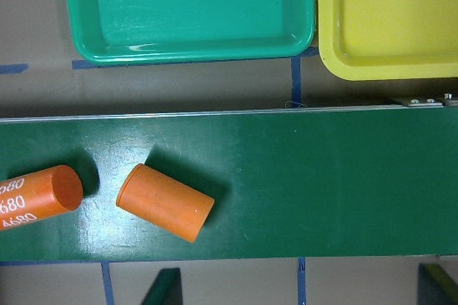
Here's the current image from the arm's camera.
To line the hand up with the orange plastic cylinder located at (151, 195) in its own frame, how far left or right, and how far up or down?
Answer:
122mm to the left, 21mm down.
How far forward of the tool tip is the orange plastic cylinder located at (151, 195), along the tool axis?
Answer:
200mm.
